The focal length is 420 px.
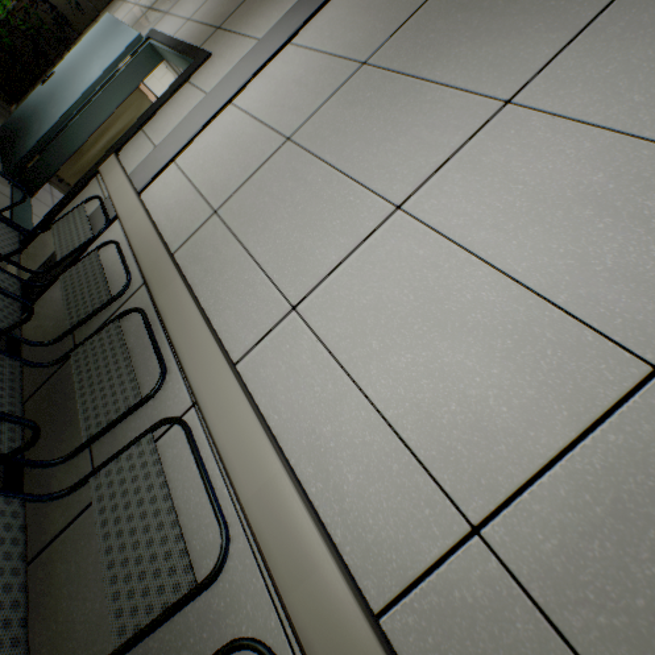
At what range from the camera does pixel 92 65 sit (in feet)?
13.4

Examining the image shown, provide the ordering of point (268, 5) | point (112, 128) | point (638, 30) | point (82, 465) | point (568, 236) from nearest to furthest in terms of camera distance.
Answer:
point (568, 236), point (638, 30), point (82, 465), point (268, 5), point (112, 128)

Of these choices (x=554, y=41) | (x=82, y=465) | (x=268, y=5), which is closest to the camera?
(x=554, y=41)

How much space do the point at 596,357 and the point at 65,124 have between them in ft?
16.1

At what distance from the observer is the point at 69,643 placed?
1286 millimetres

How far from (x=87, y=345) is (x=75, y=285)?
51 cm

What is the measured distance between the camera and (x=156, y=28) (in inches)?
158

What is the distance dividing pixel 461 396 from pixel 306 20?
238cm

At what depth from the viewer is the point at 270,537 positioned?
3.55 ft

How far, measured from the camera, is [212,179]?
208cm

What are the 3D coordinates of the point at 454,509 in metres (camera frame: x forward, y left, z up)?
(0.97, -0.27, -0.39)

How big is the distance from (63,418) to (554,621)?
1.84 metres

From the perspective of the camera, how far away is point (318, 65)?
208 centimetres

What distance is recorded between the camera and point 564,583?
844 mm

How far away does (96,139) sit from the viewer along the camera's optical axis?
498 cm

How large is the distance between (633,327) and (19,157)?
5210 millimetres

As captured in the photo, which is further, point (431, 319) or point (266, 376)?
point (266, 376)

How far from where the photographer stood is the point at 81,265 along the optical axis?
216 cm

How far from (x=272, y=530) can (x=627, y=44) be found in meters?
1.70

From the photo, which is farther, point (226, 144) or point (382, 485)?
point (226, 144)

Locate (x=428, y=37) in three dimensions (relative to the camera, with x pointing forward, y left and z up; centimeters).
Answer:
(173, -42, 123)

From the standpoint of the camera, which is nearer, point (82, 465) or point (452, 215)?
point (452, 215)

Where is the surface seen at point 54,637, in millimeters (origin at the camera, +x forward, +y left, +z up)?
(1321, 854, -958)
